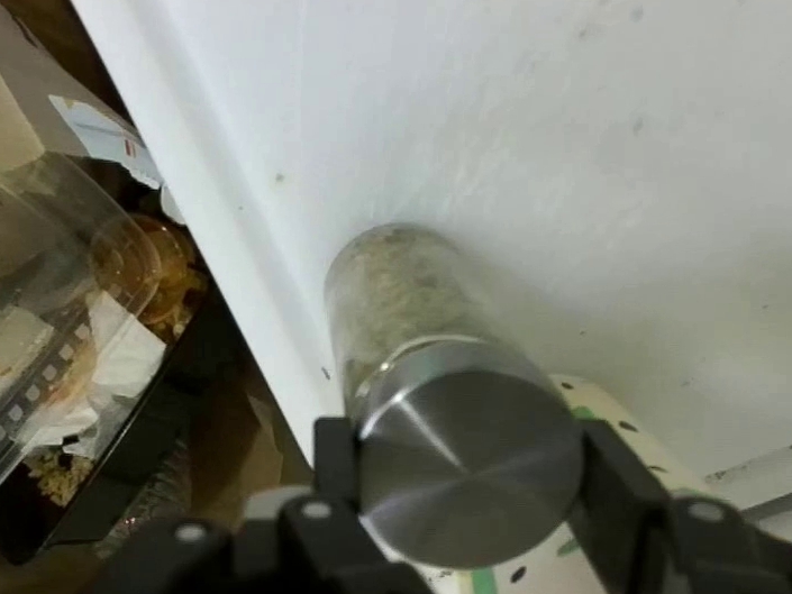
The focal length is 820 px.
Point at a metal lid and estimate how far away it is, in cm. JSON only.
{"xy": [473, 460], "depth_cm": 15.1}
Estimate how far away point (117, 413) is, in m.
0.43
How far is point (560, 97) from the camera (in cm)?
21.9
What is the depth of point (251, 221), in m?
0.23
